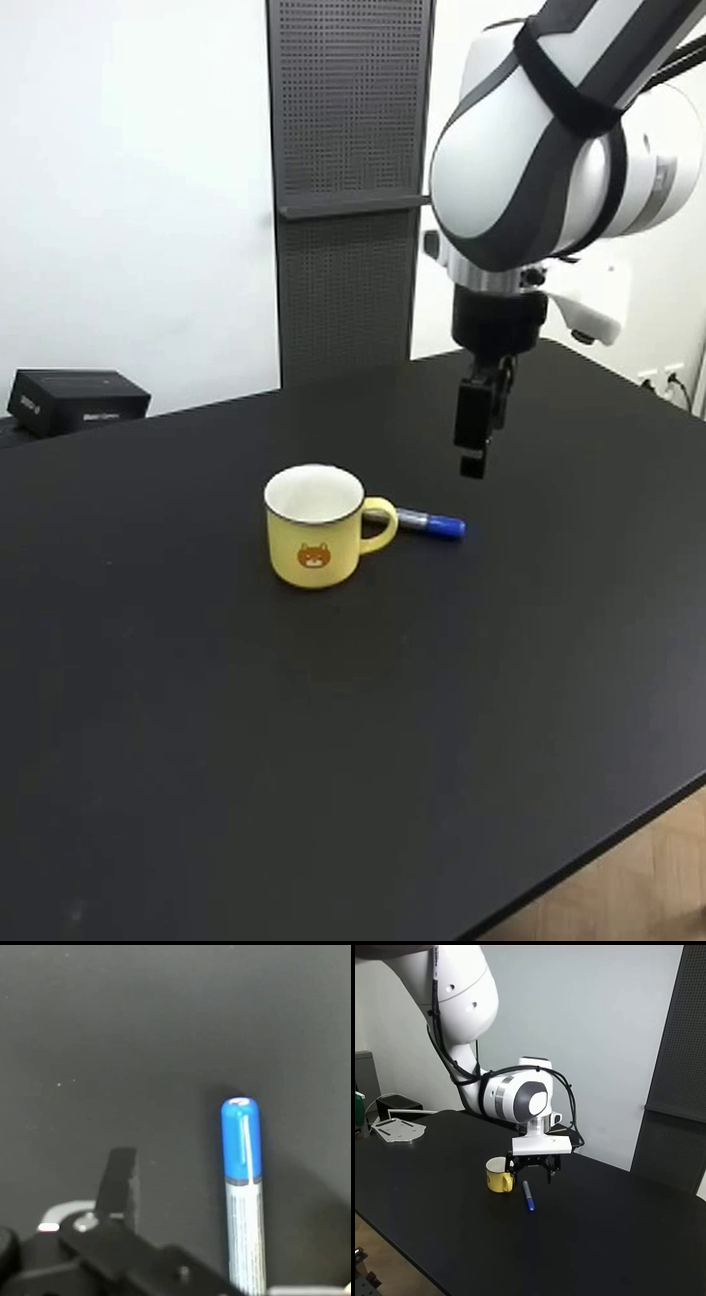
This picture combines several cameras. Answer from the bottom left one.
I want to know how far the slim blue-capped grey marker located at column 243, row 1192 is from the camera. The distance between the lens and the slim blue-capped grey marker located at column 243, row 1192 is 10.6 inches.
How far away from the viewer does pixel column 75, row 1024 sit? Seen from the camera, pixel column 75, row 1024 lies at a depth of 10.2 inches.
What's the camera depth reading for pixel column 315, row 1054? The camera sees pixel column 315, row 1054 at a depth of 10.3 inches.
Give me the depth of pixel column 11, row 1167. The estimated depth of pixel column 11, row 1167 from the camera is 11.2 inches.
depth of pixel column 51, row 1198 The estimated depth of pixel column 51, row 1198 from the camera is 11.4 inches.
how far away is pixel column 98, row 1097 from the camera in this shot The camera is separated from pixel column 98, row 1097 by 10.7 inches.
Range to pixel column 348, row 1184? In camera coordinates, pixel column 348, row 1184 has a depth of 11.1 inches.
Please give distance of the slim blue-capped grey marker located at column 243, row 1192 from pixel column 191, row 999. From the slim blue-capped grey marker located at column 243, row 1192 to pixel column 191, row 999 it is 3.8 inches.
